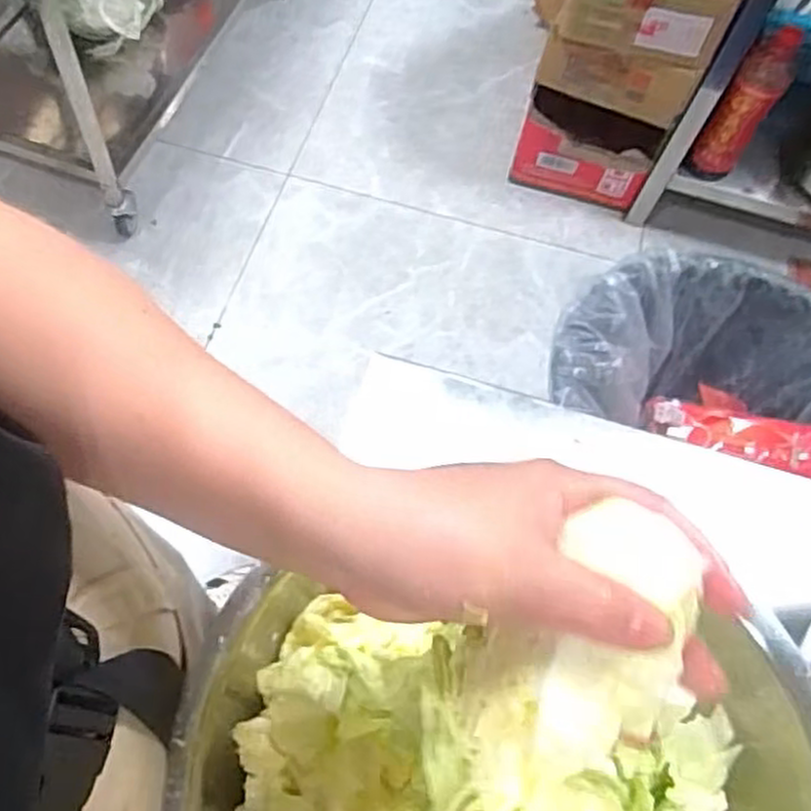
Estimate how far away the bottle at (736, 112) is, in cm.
142.3
